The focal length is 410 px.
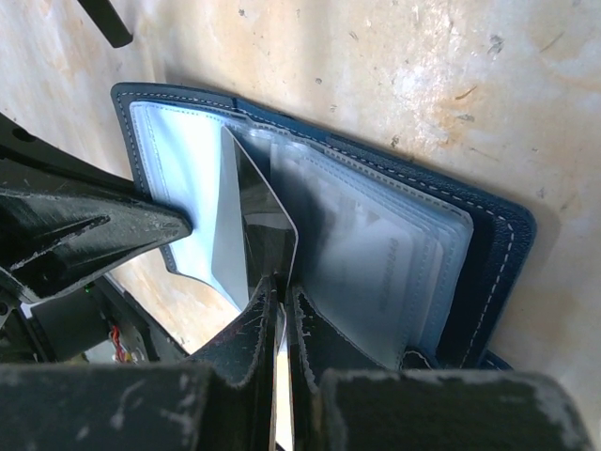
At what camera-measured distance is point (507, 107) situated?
0.080 metres

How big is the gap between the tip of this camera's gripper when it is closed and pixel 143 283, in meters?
0.211

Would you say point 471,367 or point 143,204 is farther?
point 143,204

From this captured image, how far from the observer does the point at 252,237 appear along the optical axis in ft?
0.499

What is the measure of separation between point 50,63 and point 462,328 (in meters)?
0.312

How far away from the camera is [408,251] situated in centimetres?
10.6

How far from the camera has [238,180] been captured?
0.479ft

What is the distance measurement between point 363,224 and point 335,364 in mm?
49

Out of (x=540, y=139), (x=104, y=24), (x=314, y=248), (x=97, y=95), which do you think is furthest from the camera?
(x=97, y=95)

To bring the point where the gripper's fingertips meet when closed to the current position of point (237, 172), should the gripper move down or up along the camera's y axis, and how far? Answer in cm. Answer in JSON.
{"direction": "up", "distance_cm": 4.0}

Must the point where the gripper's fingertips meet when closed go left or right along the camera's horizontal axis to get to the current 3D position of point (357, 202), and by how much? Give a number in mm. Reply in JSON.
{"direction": "right", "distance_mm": 21}

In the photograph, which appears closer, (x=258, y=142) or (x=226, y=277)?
(x=258, y=142)

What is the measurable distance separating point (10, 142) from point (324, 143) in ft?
0.453

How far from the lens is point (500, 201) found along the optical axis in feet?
0.287

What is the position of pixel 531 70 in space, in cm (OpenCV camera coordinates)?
(4.3, -2.9, 7.5)

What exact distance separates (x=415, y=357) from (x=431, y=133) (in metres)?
0.060

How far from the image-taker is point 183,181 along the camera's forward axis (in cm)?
17.3

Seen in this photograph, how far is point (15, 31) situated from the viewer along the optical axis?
1.024 feet

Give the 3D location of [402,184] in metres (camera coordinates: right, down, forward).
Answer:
(0.025, -0.010, 0.102)

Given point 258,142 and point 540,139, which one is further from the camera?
point 258,142

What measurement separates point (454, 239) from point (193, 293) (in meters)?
0.186

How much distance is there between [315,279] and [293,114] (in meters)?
0.054

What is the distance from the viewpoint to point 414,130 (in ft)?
0.318

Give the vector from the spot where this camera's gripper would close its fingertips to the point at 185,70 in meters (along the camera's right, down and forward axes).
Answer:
(-0.040, -0.082, 0.010)

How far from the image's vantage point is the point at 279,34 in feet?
0.382

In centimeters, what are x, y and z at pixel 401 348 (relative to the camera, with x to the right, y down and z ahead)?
(2.9, 3.5, 11.7)

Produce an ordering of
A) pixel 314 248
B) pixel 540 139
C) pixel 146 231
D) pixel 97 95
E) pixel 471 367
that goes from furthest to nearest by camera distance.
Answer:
1. pixel 97 95
2. pixel 146 231
3. pixel 314 248
4. pixel 471 367
5. pixel 540 139
